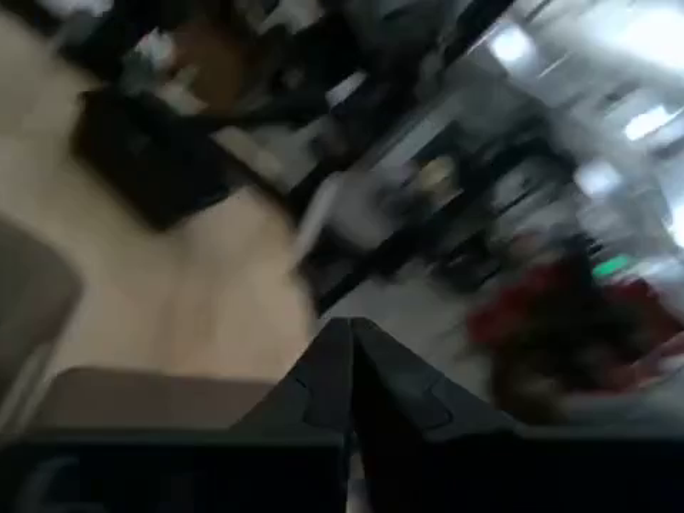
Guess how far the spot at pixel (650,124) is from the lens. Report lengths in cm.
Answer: 328.4 centimeters or so.
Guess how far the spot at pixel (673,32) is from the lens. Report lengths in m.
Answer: It's 3.150 meters away.
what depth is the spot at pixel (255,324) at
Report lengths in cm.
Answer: Around 46.5 centimeters.
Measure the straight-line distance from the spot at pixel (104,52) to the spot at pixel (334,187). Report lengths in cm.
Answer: It's about 38.1 centimeters.
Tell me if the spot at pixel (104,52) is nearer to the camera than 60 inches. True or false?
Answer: true
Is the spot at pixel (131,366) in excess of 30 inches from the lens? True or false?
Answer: false
